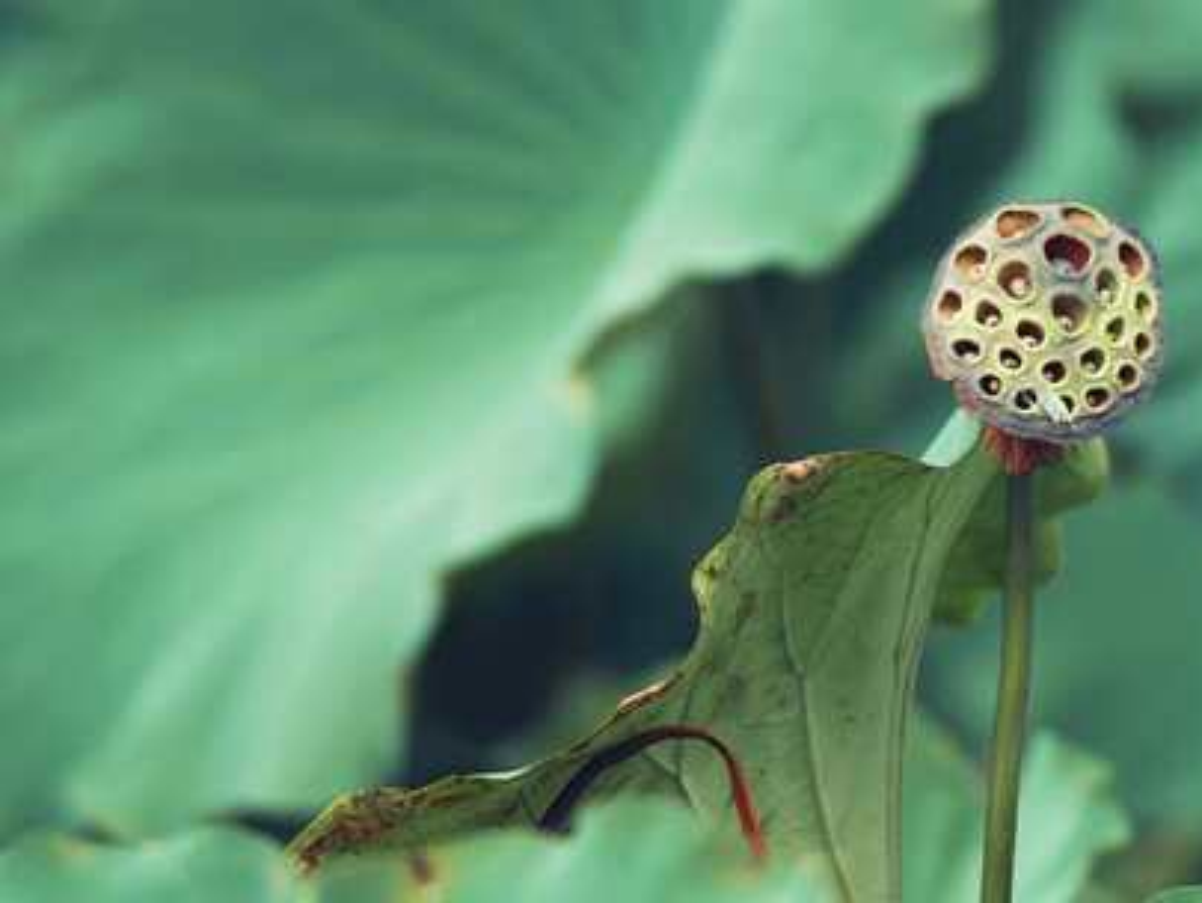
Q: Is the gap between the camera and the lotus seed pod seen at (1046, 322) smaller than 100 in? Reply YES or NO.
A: YES
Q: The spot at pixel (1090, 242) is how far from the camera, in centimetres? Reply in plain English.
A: From where the picture was taken, the spot at pixel (1090, 242) is about 169.7 cm away.
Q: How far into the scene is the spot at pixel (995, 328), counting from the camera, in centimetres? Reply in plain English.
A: Seen from the camera, the spot at pixel (995, 328) lies at a depth of 168.7 cm.
